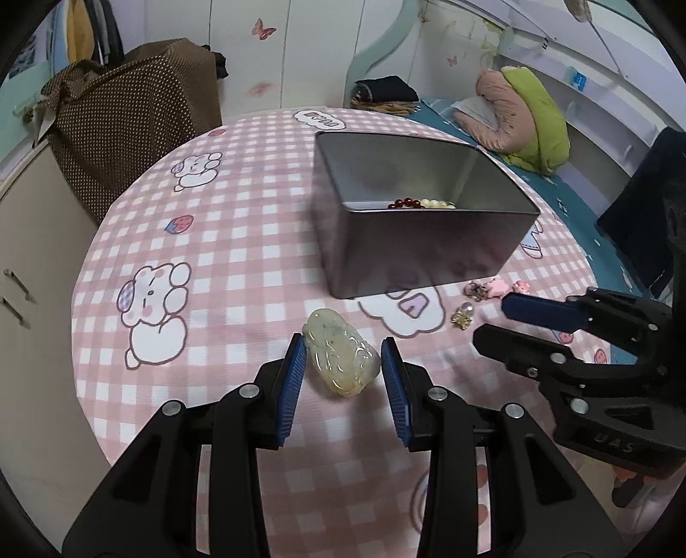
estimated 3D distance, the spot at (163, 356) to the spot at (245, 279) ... 7 cm
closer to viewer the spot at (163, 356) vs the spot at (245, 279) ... the spot at (163, 356)
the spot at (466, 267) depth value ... 17 cm
